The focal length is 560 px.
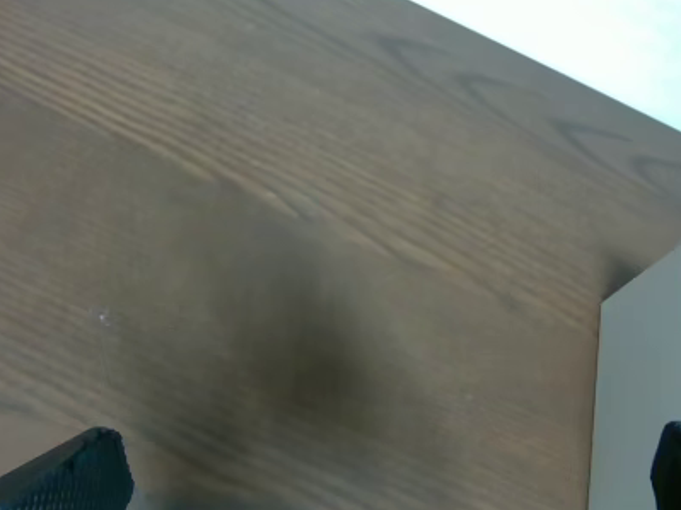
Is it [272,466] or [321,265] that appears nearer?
[272,466]

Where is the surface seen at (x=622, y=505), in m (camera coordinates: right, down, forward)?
(0.160, 0.142, 0.301)

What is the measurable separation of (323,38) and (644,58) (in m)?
0.344

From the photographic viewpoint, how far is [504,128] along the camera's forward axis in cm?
52.6

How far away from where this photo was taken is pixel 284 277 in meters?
0.368

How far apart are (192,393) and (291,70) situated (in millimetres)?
297

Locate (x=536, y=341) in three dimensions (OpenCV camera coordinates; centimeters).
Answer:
(14.3, 6.3, 39.4)

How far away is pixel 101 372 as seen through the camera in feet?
1.000

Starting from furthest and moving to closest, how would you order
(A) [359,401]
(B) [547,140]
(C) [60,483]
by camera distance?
(B) [547,140], (A) [359,401], (C) [60,483]

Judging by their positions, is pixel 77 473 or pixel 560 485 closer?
pixel 77 473

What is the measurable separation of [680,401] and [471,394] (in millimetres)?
121

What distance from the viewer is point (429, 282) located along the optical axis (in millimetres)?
398

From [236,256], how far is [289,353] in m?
0.075

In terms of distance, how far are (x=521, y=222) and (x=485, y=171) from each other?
57 millimetres

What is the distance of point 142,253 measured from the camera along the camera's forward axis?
1.151 ft

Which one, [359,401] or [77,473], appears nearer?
[77,473]

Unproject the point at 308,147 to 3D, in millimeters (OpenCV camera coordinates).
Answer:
(-25, -85, 441)

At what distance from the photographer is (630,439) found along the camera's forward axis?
321 mm

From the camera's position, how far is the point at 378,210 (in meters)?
0.424

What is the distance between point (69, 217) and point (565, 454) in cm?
34.8

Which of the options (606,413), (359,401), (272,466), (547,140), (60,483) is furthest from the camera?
(547,140)

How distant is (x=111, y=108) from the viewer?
1.342 ft

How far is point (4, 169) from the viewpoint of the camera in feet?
1.174
